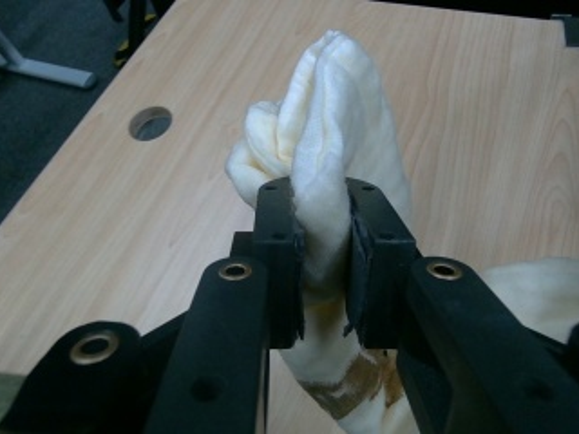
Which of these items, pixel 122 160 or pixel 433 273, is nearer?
pixel 433 273

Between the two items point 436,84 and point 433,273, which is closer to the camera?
point 433,273

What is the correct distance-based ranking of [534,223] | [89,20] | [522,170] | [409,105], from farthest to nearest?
[89,20], [409,105], [522,170], [534,223]

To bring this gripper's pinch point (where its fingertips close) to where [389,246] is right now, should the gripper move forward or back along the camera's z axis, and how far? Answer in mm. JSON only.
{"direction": "back", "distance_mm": 33}

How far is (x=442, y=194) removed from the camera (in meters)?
0.341

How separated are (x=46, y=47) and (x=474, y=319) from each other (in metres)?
2.025

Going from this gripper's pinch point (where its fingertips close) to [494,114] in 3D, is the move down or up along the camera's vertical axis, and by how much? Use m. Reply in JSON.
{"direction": "up", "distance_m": 0.100}

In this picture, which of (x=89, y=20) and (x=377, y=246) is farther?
(x=89, y=20)

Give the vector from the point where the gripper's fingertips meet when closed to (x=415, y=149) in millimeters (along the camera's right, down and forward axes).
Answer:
(108, -66, 256)

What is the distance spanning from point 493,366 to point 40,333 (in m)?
0.374

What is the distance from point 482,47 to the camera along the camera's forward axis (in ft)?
1.379

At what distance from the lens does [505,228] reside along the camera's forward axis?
31.9 cm

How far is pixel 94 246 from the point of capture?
36.3 cm

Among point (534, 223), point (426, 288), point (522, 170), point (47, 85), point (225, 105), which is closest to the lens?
point (426, 288)

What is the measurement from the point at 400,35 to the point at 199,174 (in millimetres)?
278

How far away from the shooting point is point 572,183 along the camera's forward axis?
0.330 metres

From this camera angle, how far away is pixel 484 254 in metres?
0.311

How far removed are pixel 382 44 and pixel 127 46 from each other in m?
1.404

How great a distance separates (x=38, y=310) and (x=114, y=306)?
0.071m

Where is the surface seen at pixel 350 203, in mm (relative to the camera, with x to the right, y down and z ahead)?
(15, -3, 99)

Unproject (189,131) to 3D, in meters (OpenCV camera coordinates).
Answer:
(-0.107, -0.091, 0.417)

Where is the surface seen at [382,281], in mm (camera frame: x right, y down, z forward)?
(19, 13, 81)

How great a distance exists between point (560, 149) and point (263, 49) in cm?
32.7

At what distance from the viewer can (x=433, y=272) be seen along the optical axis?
74 millimetres

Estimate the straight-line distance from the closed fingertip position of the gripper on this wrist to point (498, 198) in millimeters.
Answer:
278

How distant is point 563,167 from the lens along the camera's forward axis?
0.338m

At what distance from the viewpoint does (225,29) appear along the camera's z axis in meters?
0.491
